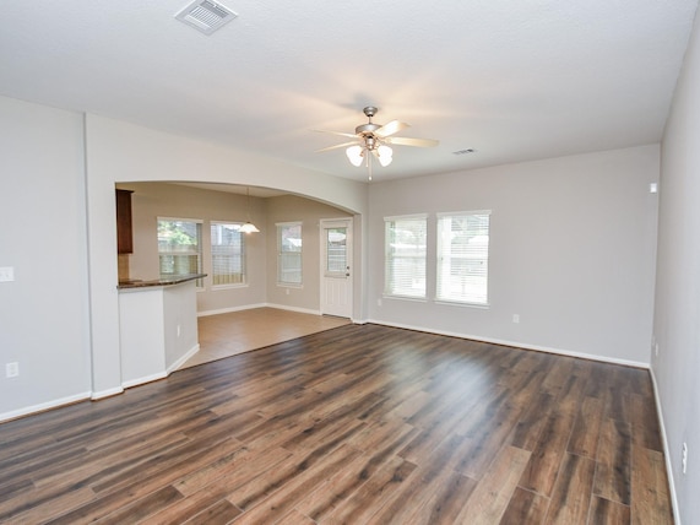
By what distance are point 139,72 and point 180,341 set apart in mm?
3157

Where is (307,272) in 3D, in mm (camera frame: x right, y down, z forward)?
(-979, 241, 8018)

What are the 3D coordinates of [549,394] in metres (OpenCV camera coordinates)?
(2.03, 1.33, 3.39)

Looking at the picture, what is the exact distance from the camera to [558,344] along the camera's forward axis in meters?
4.67

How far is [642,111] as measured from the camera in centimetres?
302

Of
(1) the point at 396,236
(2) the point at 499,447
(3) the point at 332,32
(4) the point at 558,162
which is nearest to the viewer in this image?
(3) the point at 332,32

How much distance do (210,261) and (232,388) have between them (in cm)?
474

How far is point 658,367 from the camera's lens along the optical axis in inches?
123

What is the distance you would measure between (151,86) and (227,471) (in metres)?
2.91

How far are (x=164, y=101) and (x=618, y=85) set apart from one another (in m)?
3.71

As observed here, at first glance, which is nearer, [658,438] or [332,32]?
[332,32]

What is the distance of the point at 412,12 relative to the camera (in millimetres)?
1838

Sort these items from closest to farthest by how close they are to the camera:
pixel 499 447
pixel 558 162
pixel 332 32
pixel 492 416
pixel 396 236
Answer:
pixel 332 32, pixel 499 447, pixel 492 416, pixel 558 162, pixel 396 236

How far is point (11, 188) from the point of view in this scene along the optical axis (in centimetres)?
309

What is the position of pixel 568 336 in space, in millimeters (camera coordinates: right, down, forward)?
(3002, 1017, 4592)

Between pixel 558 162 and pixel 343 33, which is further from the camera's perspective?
pixel 558 162

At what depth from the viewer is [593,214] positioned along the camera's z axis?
4.36m

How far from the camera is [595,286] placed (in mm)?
4375

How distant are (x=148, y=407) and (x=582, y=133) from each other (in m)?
5.17

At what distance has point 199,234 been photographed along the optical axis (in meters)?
7.64

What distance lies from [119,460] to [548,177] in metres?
5.53

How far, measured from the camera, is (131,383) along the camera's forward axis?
3725mm
